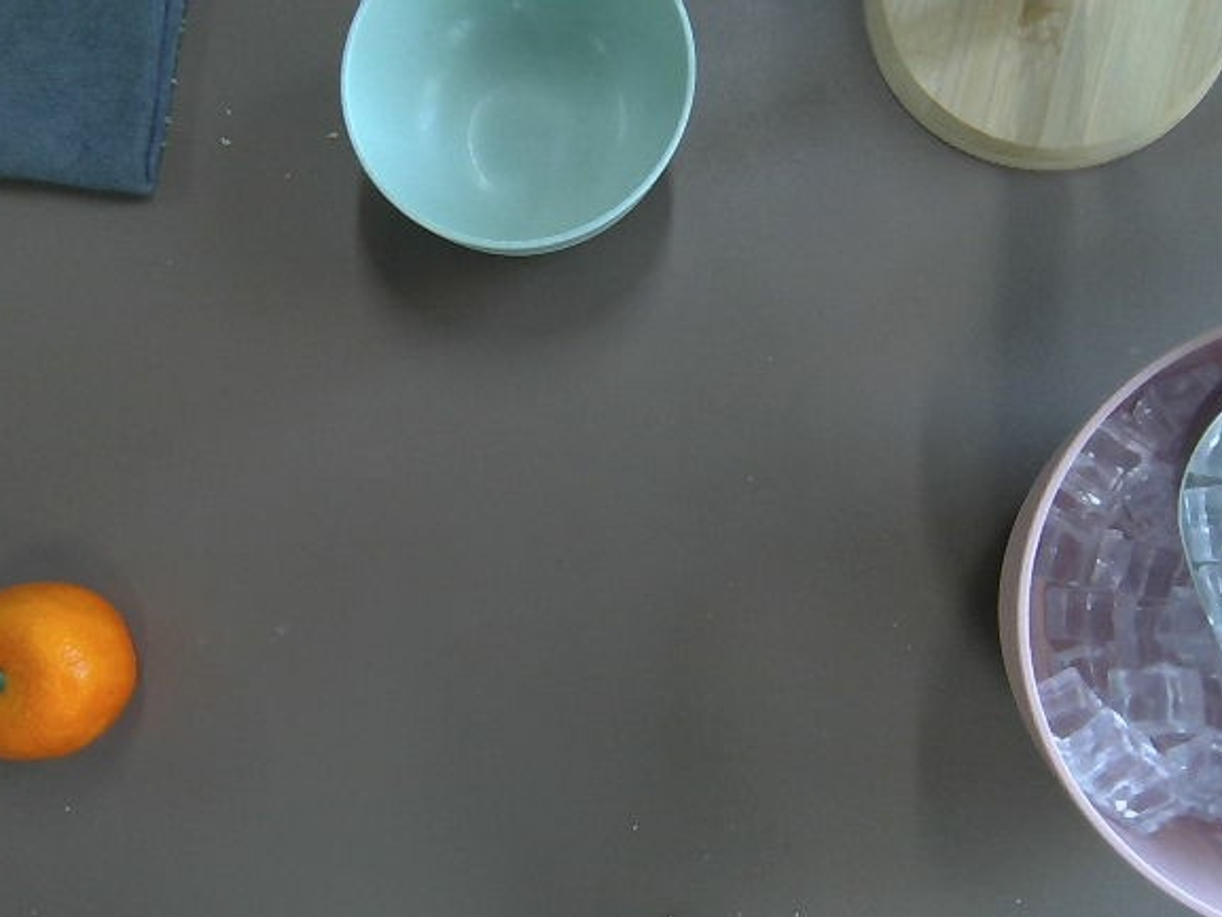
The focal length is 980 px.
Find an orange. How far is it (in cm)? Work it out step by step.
Location: (39, 655)
Endpoints: (37, 583), (37, 759)
Size in the image = 759 - 583 = 176 px
Physical size ~ 7.0 cm
Depth = focal length * physical size / size in the image = 980 * 7.0 / 176 = 39.0 cm
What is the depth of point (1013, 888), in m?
0.39
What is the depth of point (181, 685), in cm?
42.6
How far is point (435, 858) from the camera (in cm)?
41.2
